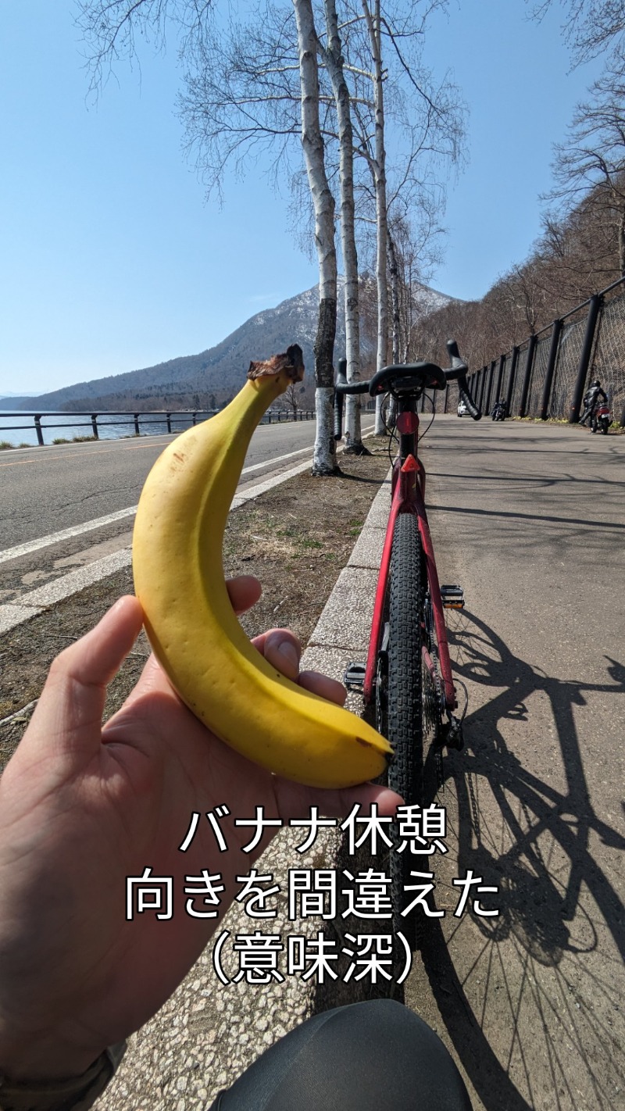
Prompt: How wide do my fingers need to spread to hold the knobby tire @ 406,697?
A: 21 millimeters B: 43 millimeters C: 10 millimeters
Response: B: 43 millimeters

Prompt: How distant is the red bicycle frame @ 416,505 from the knobby tire @ 406,697?
A: 448 millimeters B: 251 millimeters
Response: A: 448 millimeters

Prompt: Okay, and how long is the knobby tire @ 406,697?
A: 610 millimeters B: 347 millimeters
Response: A: 610 millimeters

